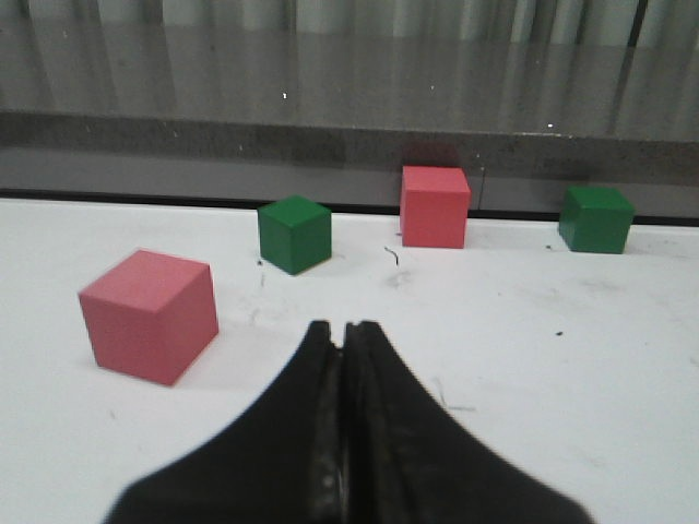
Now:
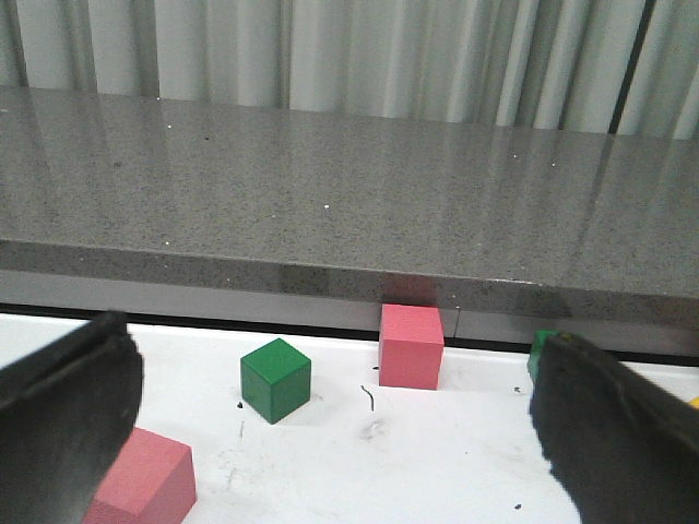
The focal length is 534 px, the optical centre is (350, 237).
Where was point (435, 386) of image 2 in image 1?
[461, 246]
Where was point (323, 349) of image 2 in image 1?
[342, 221]
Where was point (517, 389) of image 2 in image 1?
[548, 247]
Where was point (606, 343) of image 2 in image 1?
[641, 206]
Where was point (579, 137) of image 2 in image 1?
[598, 48]
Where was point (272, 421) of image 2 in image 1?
[294, 273]
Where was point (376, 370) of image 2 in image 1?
[398, 235]
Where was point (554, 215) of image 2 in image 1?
[579, 93]
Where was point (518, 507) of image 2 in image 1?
[559, 333]
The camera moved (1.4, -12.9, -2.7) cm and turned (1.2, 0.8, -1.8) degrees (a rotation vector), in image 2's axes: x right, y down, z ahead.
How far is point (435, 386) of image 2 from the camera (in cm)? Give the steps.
In image 1: (461, 246)
Lens distortion: small
With the camera's turn undone = (461, 246) rotated by (-1.2, -0.8, 1.8) degrees = (453, 261)
Parallax in y = 261 - 386 = -125 px
Pixels from centre = 261 - 237 = 24 px
Depth = (focal length * move down - pixels from centre * move ahead) / parallax = (534 * (-12.9) - 24 * (-2.7)) / (-125) = (-6888.6 - (-64.8)) / (-125) = -6823.8 / (-125) = 54.6 cm
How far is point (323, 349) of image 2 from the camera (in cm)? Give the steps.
In image 1: (342, 221)
Lens distortion: small
With the camera's turn undone = (342, 221) rotated by (-1.2, -0.8, 1.8) degrees = (335, 232)
Parallax in y = 232 - 349 = -117 px
Pixels from centre = 232 - 237 = -5 px
Depth = (focal length * move down - pixels from centre * move ahead) / parallax = (534 * (-12.9) - (-5) * (-2.7)) / (-117) = (-6888.6 - 13.5) / (-117) = -6902.1 / (-117) = 59.0 cm
